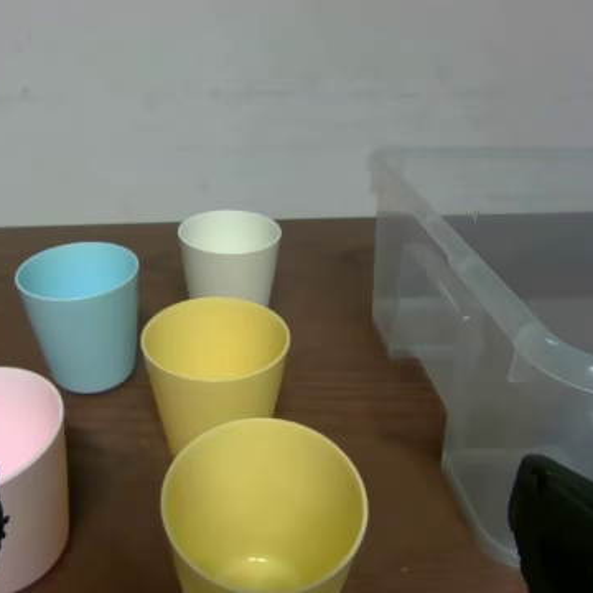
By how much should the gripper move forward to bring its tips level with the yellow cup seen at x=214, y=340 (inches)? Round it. 8
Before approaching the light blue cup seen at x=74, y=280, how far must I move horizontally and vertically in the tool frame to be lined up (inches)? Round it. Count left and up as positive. (5, -3)
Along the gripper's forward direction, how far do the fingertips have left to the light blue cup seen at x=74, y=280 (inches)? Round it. 10
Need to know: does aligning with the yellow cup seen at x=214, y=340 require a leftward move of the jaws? Yes.
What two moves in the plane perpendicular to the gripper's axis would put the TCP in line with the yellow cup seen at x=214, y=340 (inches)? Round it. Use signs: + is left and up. (1, -4)
